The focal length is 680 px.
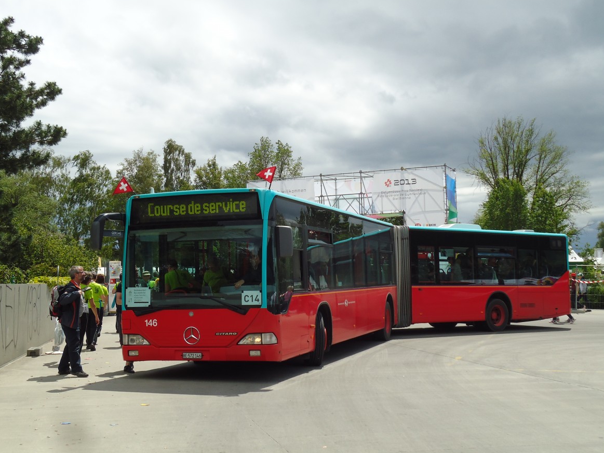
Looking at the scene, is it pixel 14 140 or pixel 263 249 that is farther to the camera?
pixel 14 140

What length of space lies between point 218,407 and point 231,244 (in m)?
2.83

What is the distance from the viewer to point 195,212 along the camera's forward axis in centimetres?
1073

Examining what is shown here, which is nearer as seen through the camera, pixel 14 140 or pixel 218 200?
pixel 218 200

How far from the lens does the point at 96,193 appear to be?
235 ft

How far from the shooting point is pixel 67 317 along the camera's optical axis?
37.6 ft

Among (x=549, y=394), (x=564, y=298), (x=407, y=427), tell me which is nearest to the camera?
(x=407, y=427)

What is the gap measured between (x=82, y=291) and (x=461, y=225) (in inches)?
472

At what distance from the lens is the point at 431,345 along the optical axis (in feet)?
55.1

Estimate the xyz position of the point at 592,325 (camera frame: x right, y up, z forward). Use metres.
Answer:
(9.92, -3.39, 23.17)

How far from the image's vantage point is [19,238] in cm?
2513

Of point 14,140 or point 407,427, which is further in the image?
point 14,140

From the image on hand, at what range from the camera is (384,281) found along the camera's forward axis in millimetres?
17542

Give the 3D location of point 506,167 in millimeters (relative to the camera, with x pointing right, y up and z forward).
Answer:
(17384, 5065, 57789)

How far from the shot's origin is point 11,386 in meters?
10.7

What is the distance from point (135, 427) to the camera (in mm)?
7299

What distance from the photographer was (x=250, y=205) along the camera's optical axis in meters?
10.5

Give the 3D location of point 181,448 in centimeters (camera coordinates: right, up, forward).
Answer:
(-112, -206, 629)

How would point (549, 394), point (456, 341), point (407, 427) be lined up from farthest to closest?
1. point (456, 341)
2. point (549, 394)
3. point (407, 427)

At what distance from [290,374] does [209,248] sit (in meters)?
2.73

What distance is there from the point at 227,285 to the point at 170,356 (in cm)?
145

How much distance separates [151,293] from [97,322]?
218 inches

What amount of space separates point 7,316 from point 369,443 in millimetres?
9864
